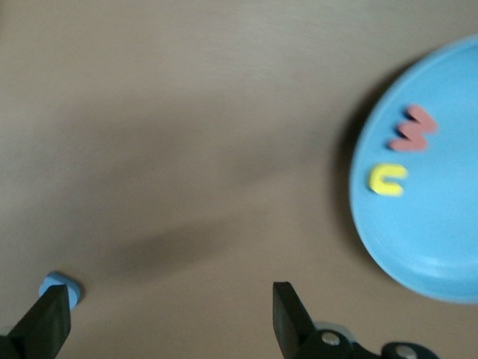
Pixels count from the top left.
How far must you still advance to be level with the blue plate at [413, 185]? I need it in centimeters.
10.5 cm
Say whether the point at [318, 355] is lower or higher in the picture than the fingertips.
lower
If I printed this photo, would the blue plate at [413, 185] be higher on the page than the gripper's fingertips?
yes
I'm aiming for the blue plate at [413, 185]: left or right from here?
right
